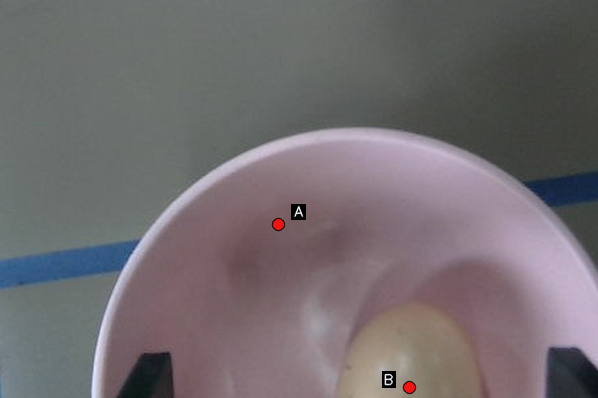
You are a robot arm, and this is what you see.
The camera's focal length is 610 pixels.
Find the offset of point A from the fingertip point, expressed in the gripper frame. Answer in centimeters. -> 2.1 cm left, 3.0 cm up and 3.3 cm forward
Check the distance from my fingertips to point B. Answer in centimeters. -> 2.8 cm
